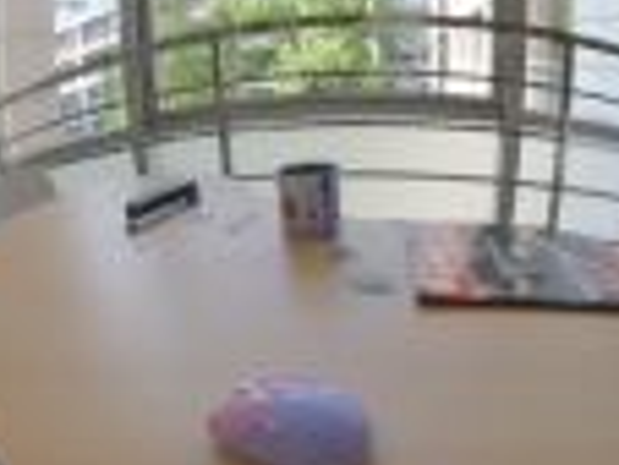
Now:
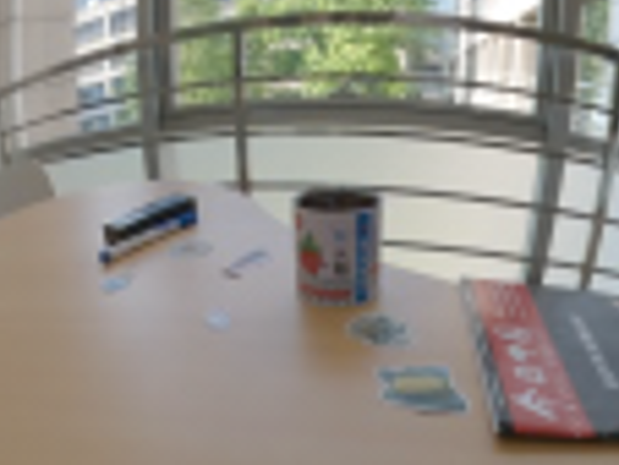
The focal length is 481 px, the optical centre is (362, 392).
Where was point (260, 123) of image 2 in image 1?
[240, 120]
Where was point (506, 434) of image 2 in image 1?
[423, 301]
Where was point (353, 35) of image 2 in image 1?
[324, 31]
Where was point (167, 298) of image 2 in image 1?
[185, 248]
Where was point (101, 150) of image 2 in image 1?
[90, 155]
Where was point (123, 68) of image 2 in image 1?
[104, 78]
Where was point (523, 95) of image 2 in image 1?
[482, 80]
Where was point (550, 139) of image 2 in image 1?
[506, 118]
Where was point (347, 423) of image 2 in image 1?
[318, 302]
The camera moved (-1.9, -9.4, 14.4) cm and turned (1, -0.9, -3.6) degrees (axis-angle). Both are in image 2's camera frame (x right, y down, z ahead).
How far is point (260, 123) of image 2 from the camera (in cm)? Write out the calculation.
Same point in image 1: (240, 120)
Lens distortion: too large to triangulate
Depth by eye ≈ 150.6 cm
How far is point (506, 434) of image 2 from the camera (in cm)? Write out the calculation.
Same point in image 1: (423, 301)
Lens distortion: small
Corrected for the turn = (423, 301) rotated by (-1, 0.9, 3.6) degrees = (436, 314)
Disparity in y = 314 − 434 = -120 px
Pixels from centre = 314 − 392 = -78 px
Depth = (focal length × move down − pixels from centre × move ahead) ÷ disparity = (481 × (-9.4) − (-78) × 14.4) ÷ (-120) = (-4521.4 − (-1123.2)) ÷ (-120) = -3398.2 ÷ (-120) = 28.3 cm
